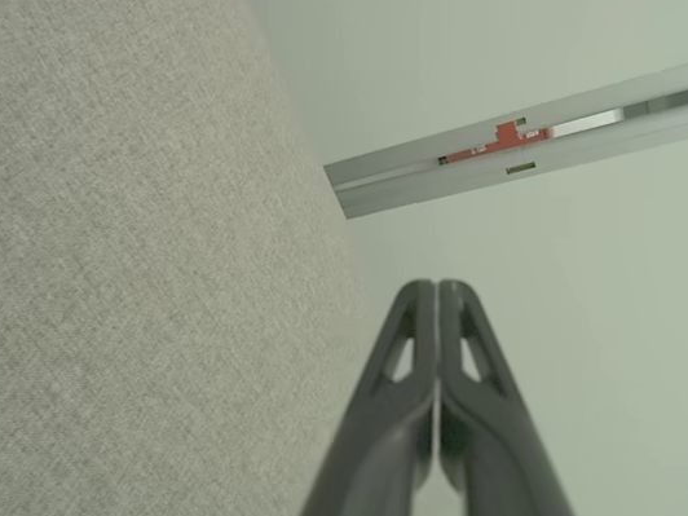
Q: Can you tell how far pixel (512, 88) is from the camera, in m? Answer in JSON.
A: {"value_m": 0.707}
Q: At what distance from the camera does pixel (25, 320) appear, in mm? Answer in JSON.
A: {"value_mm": 196}
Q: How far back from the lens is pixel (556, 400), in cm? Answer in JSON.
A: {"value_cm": 92.6}
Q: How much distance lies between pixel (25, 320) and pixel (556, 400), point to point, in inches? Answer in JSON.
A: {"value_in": 34.0}
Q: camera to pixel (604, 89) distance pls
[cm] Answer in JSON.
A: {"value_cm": 68.6}
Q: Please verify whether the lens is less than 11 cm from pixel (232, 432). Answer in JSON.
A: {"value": false}
